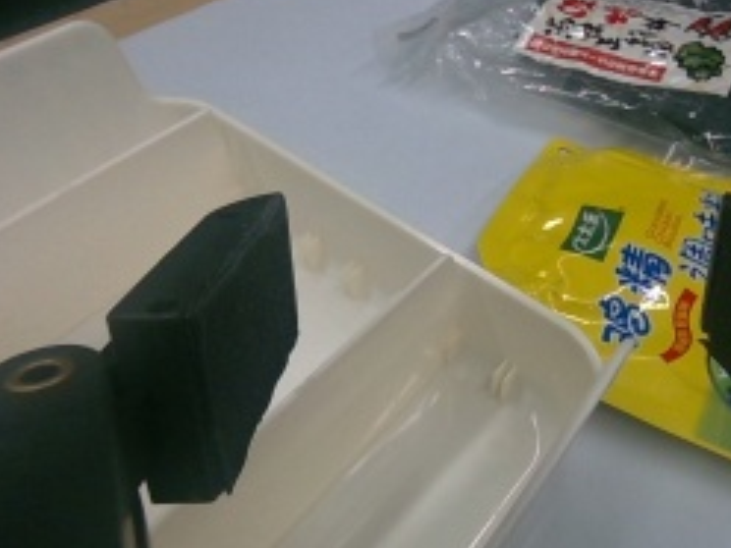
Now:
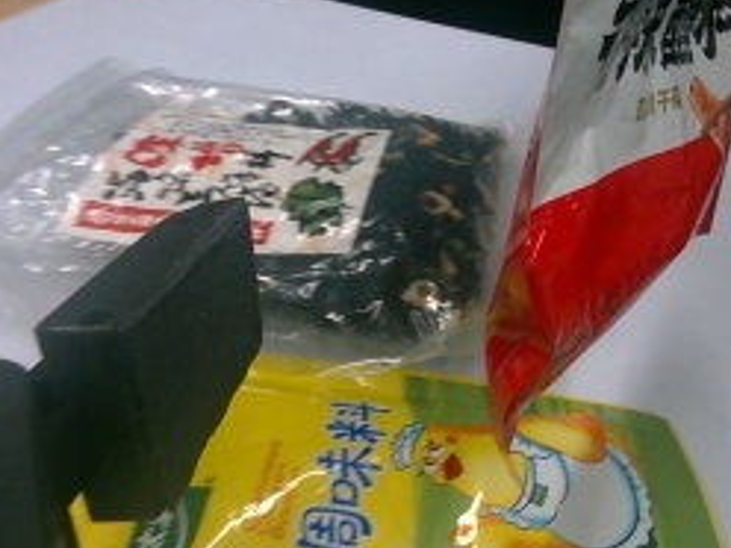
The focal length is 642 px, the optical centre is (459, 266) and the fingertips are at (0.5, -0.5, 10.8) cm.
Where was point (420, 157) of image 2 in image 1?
out of view
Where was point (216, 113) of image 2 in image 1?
out of view
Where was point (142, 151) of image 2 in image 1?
[569, 6]
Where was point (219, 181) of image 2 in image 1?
[626, 34]
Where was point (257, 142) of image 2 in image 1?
[652, 12]
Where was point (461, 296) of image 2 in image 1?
out of view
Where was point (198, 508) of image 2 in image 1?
[616, 221]
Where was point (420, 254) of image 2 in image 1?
out of view
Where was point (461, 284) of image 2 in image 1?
out of view
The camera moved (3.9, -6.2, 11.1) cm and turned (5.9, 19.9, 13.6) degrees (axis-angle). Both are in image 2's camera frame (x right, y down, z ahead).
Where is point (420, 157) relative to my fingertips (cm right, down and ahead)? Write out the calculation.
In image 1: out of view, so can't triangulate
Depth ≈ 29.9 cm
Right of the camera = (x - centre x) × depth / focal length = (420 - 459) × 29.9 / 642 = -1.8 cm
Down from the camera = (y - centre y) × depth / focal length = (157 - 266) × 29.9 / 642 = -5.1 cm
Offset = (right, down, depth) - fingertips = (-1.8, -5.1, 29.9) - (0.5, -0.5, 10.8) = (-2.3, -4.6, 19.1) cm
Would the fingertips close on that exact spot? no
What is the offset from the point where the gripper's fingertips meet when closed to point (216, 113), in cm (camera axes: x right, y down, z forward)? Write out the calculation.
In image 1: out of view, so can't triangulate
Depth ≈ 32.3 cm
Right of the camera = (x - centre x) × depth / focal length = (216 - 459) × 32.3 / 642 = -12.2 cm
Down from the camera = (y - centre y) × depth / focal length = (113 - 266) × 32.3 / 642 = -7.7 cm
Offset = (right, down, depth) - fingertips = (-12.2, -7.7, 32.3) - (0.5, -0.5, 10.8) = (-12.7, -7.2, 21.5) cm
Would the fingertips close on that exact spot? no
